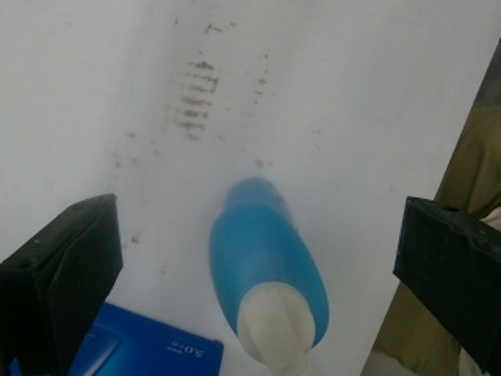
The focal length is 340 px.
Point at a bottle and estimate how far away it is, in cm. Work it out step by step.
Location: (266, 278)
Opposite edges: (219, 303), (310, 258)
Size in pixels = √((310 − 219)² + (303 − 258)²) = 102 px
Real size ≈ 5.1 cm
Depth = focal length × real size / size in pixels = 340 × 5.1 / 102 = 17.0 cm
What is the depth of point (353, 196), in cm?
31.8
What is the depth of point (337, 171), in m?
0.316
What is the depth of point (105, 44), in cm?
31.9
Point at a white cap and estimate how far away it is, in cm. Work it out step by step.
Location: (276, 318)
Opposite edges: (238, 329), (313, 329)
Size in pixels = 313 − 238 = 75 px
Real size ≈ 3.1 cm
Depth = focal length × real size / size in pixels = 340 × 3.1 / 75 = 14.1 cm
